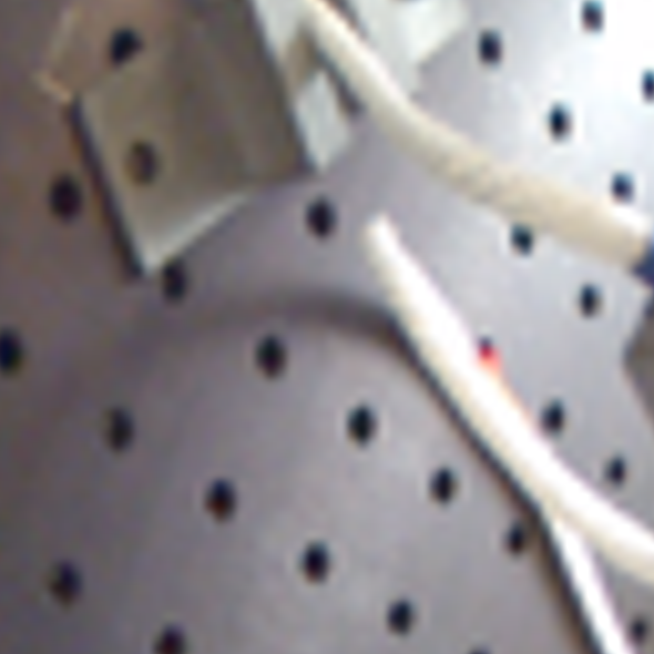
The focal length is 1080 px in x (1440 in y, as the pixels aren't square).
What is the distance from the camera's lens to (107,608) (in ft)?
0.67

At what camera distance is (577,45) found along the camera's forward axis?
0.857 feet

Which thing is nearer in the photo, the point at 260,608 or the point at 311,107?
the point at 311,107

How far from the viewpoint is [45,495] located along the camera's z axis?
0.20 metres

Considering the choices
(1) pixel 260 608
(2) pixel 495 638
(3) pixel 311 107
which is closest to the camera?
(3) pixel 311 107

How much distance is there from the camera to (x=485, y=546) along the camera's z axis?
0.814ft

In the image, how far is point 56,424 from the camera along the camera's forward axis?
199 mm

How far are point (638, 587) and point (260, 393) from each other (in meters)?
0.12

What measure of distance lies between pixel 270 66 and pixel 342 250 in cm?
4.7

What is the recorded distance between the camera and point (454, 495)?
24.5 cm

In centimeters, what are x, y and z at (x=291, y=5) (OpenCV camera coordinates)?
(-0.7, -4.3, 18.9)

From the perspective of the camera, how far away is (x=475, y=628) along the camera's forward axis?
24.7cm

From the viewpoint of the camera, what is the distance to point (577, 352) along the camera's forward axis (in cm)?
26.2

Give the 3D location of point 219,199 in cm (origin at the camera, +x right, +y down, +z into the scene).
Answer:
(-2.1, -1.9, 21.1)

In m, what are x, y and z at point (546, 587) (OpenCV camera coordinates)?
(0.054, 0.048, 0.257)

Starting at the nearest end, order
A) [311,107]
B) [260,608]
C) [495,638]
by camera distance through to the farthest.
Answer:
[311,107] → [260,608] → [495,638]

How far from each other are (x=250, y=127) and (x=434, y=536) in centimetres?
8.3

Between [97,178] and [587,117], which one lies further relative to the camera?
[587,117]

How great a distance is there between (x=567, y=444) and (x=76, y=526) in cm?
12.3

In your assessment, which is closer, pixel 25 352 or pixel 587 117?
pixel 25 352

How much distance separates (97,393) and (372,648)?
2.99 inches

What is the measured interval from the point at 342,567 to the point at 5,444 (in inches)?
2.99

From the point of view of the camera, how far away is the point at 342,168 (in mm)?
228
